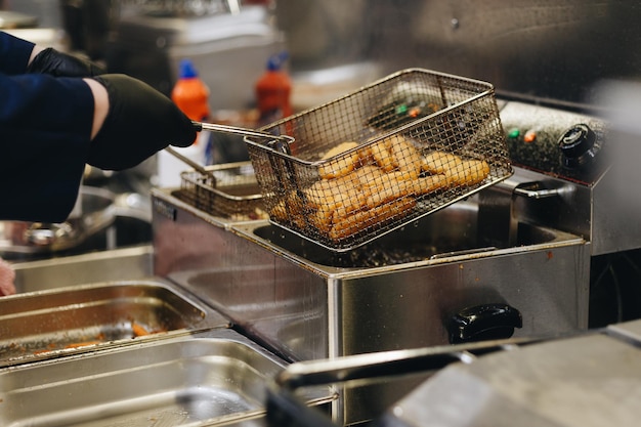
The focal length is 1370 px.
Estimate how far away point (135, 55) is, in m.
2.370
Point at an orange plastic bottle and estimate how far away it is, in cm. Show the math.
Location: (196, 111)
Endpoints: (176, 186), (193, 63)
Apparent span = sqrt((193 - 176)^2 + (186 - 63)^2) = 124 px
Real span ≈ 17.7 cm
Depth = focal length * real span / apparent span = 1370 * 17.7 / 124 = 195.6 cm
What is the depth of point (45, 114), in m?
1.140
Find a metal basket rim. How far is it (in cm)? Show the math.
Location: (377, 137)
Endpoints: (248, 143), (492, 84)
Apparent span = sqrt((492 - 248)^2 + (143 - 84)^2) = 251 px
Real span ≈ 24.5 cm
Depth = focal length * real span / apparent span = 1370 * 24.5 / 251 = 133.7 cm
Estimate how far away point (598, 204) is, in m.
1.353
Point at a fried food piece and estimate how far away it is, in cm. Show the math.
Location: (370, 218)
Endpoints: (329, 233), (415, 201)
Apparent span = sqrt((415 - 329)^2 + (233 - 201)^2) = 92 px
Real span ≈ 8.7 cm
Depth = focal length * real span / apparent span = 1370 * 8.7 / 92 = 129.6 cm
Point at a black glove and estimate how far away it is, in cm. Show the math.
Location: (136, 124)
Endpoints: (89, 148), (174, 104)
Apparent span = sqrt((174 - 89)^2 + (148 - 104)^2) = 96 px
Real span ≈ 8.4 cm
Depth = focal length * real span / apparent span = 1370 * 8.4 / 96 = 119.9 cm
